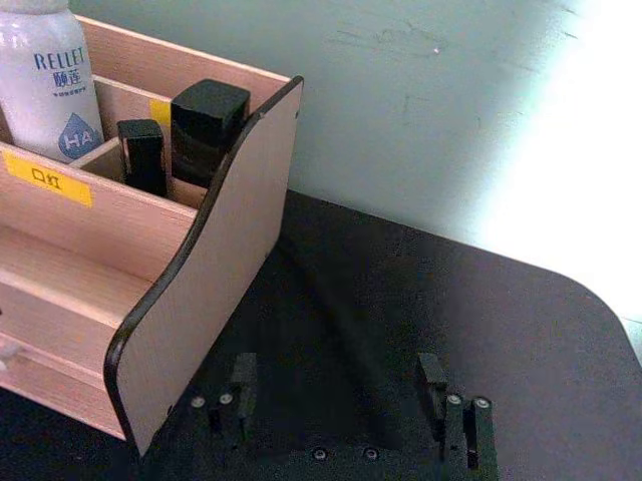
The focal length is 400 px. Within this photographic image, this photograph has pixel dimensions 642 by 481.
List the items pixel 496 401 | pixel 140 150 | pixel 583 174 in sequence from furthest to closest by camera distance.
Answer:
pixel 583 174 → pixel 496 401 → pixel 140 150

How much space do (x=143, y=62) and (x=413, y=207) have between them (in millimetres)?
263

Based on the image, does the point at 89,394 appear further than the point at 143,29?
No

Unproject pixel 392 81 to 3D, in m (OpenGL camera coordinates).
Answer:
(0.061, 0.131, -0.325)

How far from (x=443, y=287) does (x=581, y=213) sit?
14.9cm

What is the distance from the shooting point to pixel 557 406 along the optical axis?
269mm

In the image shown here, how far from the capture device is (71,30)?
0.617 ft

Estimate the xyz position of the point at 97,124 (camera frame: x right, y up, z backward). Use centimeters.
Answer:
(-12.6, 6.6, -22.4)

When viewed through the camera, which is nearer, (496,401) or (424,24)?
(496,401)

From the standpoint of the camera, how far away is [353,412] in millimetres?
239

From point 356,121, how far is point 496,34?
125 millimetres

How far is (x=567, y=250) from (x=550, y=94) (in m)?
0.16

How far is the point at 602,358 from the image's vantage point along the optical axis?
1.013 feet

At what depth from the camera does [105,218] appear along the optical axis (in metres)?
0.20

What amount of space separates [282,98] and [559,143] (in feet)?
0.79

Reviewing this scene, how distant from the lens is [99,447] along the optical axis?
7.84 inches

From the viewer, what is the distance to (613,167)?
0.33 meters

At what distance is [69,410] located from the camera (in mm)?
204

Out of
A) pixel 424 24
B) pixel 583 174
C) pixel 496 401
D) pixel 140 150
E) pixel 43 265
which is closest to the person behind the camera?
pixel 140 150

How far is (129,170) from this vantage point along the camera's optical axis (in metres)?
0.20

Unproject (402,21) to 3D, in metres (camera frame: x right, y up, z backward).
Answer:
(0.063, 0.166, -0.296)

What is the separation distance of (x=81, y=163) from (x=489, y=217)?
33.8 cm

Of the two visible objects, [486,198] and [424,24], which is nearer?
[424,24]
